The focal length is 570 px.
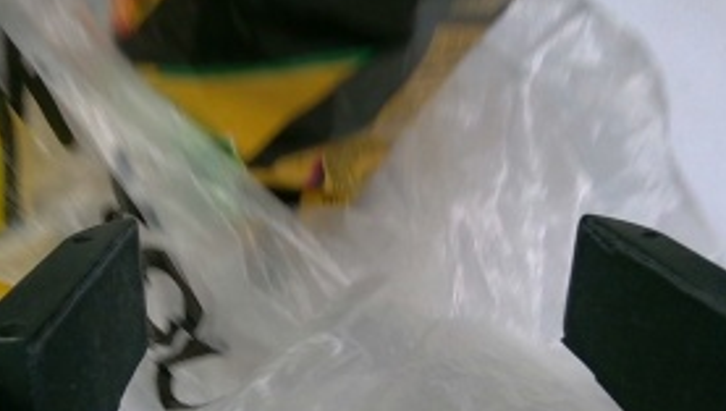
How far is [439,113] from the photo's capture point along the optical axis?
0.750 ft

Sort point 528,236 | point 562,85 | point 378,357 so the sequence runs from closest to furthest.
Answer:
point 378,357 → point 528,236 → point 562,85

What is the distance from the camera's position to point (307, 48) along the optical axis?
0.12 m

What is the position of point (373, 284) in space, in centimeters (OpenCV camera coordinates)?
(0.3, 2.5, 18.2)

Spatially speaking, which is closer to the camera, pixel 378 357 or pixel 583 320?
pixel 583 320

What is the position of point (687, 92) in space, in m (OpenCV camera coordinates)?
(0.137, -0.048, 0.256)

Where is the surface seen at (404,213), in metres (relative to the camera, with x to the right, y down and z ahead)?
(0.014, 0.003, 0.200)

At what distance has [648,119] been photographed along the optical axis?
244 mm

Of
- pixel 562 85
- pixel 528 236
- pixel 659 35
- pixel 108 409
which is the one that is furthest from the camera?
pixel 659 35

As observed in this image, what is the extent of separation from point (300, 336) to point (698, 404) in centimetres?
11.3

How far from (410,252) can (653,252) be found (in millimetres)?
110

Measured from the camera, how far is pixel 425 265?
189 millimetres

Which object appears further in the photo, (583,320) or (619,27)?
(619,27)

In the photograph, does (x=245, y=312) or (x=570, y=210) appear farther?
(x=570, y=210)

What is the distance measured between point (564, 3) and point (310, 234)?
18.6cm

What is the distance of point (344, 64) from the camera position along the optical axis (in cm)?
12.6

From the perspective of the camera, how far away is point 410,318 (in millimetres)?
178

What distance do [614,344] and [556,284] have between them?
10.6 cm

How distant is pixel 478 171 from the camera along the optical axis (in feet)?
0.70

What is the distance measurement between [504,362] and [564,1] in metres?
0.19

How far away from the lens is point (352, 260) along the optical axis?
0.19 metres

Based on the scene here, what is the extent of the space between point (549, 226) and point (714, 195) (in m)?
0.07

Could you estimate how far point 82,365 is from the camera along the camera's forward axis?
70mm
